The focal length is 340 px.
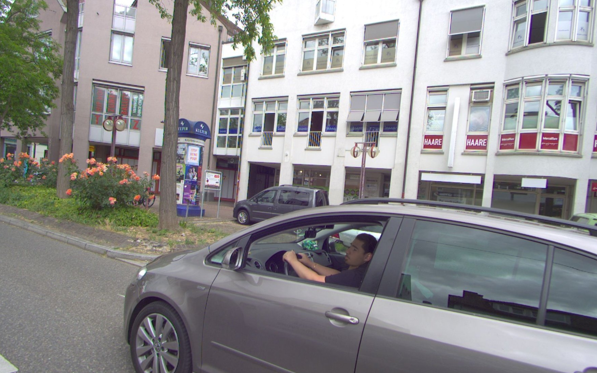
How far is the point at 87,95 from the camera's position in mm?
22530

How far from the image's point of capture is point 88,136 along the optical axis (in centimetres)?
2260

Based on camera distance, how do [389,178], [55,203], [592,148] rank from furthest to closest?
[389,178] → [592,148] → [55,203]

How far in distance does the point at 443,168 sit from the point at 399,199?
2.43m

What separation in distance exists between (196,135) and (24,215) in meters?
7.18

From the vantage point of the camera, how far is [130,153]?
25.8 m

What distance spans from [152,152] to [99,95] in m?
4.96

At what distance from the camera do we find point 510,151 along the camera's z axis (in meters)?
14.4

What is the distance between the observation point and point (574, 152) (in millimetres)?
13531

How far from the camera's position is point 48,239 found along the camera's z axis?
729cm

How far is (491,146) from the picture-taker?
1487 cm

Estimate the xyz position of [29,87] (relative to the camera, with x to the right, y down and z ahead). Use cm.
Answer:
(-1007, -358, 1249)

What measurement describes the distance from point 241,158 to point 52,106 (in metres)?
11.2

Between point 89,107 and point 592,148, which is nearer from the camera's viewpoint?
point 592,148

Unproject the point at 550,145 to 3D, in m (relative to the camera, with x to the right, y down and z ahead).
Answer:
(10.02, -1.57, 13.62)

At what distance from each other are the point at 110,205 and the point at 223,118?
52.8ft

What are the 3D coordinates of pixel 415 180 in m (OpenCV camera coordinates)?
(5.62, -0.27, 16.27)

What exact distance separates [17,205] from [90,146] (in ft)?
64.4

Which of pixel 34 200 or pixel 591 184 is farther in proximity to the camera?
pixel 591 184

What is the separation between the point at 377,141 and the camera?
18711 mm

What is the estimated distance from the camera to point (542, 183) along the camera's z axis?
1357 centimetres

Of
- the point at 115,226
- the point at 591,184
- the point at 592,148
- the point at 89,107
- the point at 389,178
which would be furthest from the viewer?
the point at 89,107
